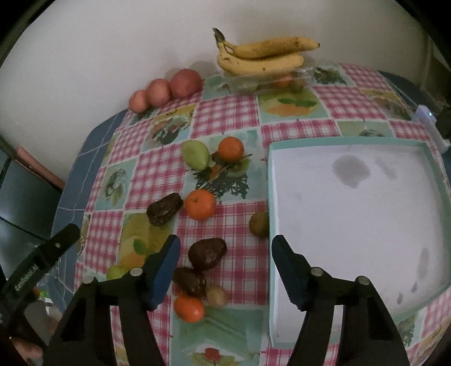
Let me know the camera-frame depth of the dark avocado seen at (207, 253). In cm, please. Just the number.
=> 17.8
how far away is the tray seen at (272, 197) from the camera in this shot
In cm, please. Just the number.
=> 18.6
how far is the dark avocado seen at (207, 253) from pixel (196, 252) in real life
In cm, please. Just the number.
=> 1.2
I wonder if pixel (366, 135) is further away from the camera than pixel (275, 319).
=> Yes
